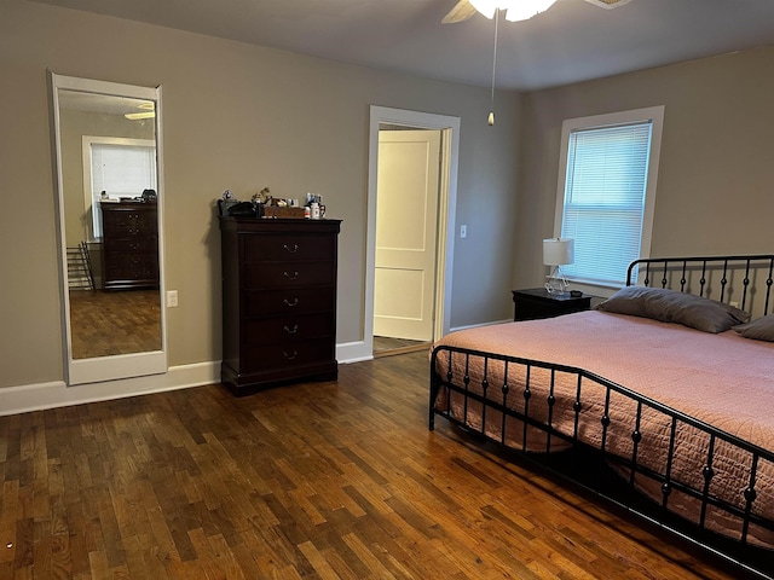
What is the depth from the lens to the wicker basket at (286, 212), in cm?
393.4
